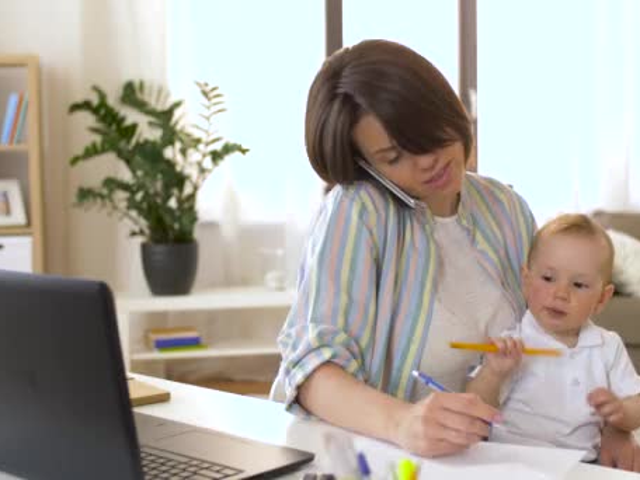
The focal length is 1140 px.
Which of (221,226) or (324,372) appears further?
(221,226)

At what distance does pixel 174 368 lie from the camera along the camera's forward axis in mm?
5448

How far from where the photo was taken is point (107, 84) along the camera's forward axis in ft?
17.5

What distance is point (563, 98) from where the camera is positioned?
5504 millimetres

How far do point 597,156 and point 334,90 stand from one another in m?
4.05

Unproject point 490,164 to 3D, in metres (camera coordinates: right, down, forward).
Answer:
(0.84, -0.37, 5.60)

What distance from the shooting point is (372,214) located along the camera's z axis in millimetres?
1707

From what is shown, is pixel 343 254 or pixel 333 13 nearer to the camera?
pixel 343 254

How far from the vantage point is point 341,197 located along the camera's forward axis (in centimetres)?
172

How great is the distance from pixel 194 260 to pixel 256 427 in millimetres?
3459

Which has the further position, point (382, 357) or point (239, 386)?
point (239, 386)

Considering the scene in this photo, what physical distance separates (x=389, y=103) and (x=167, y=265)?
3383 millimetres

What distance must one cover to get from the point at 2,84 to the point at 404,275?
13.1ft

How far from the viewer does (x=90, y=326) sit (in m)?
1.11

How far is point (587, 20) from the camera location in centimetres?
546

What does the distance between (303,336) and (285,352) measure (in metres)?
0.04

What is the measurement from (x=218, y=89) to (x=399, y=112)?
367 cm

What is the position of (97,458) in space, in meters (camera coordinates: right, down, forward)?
(-0.23, 0.22, 1.17)

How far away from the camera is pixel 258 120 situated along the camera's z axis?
215 inches

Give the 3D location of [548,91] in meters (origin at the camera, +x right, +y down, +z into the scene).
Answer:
(1.10, -0.71, 5.51)

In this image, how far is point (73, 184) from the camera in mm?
5340
